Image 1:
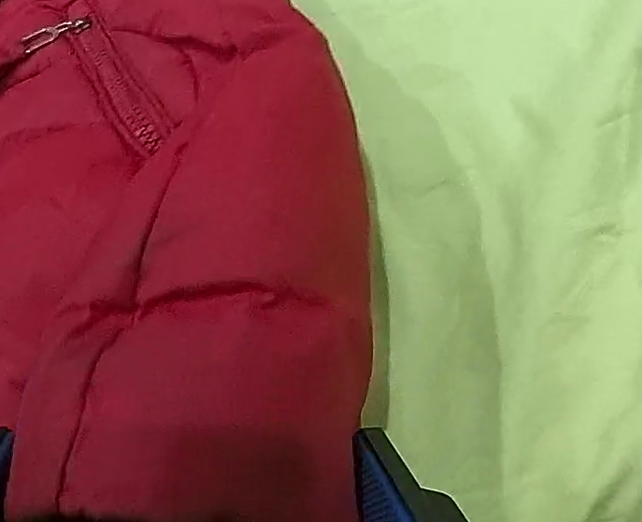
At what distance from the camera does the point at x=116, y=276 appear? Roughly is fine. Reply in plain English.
I'd estimate 0.12 m.
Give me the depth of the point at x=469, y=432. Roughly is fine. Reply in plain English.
The depth is 0.12 m.
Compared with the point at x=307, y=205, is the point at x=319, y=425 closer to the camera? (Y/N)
Y
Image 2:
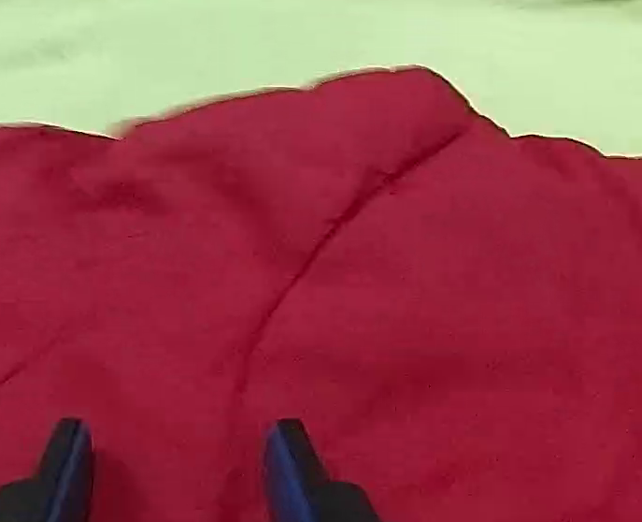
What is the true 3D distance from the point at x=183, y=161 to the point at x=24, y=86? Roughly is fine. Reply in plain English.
I get 0.28 m.
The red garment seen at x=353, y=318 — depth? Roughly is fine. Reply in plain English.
Close to 0.14 m.
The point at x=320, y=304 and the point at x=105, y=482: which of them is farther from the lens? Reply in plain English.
Looks like the point at x=320, y=304.
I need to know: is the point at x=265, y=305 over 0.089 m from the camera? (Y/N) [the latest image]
Y
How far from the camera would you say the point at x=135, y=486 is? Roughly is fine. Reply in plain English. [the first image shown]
0.09 m from the camera.
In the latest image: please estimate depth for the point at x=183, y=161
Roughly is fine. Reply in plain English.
It's roughly 0.18 m from the lens.
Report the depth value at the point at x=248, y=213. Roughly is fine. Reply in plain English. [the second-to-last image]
I'd estimate 0.12 m.
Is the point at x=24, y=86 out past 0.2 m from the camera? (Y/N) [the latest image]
Y
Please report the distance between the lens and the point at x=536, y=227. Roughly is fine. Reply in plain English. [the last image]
Around 0.16 m.
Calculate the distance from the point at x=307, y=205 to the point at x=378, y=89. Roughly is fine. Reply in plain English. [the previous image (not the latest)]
Somewhere around 0.08 m.
